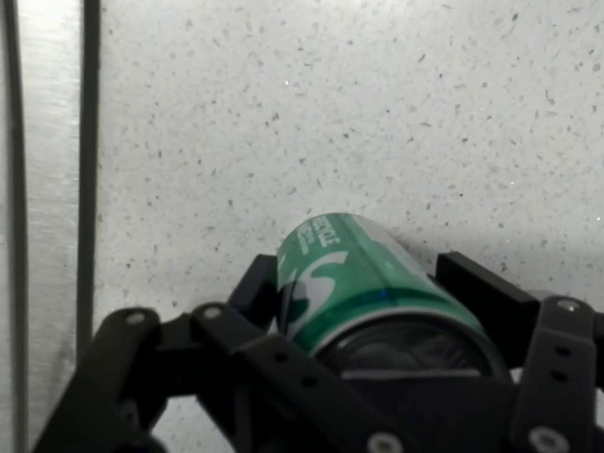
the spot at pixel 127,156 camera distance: 0.193 m
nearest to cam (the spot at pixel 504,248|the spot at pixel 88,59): the spot at pixel 88,59
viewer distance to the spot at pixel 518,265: 0.221 m
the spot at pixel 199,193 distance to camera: 0.200 m
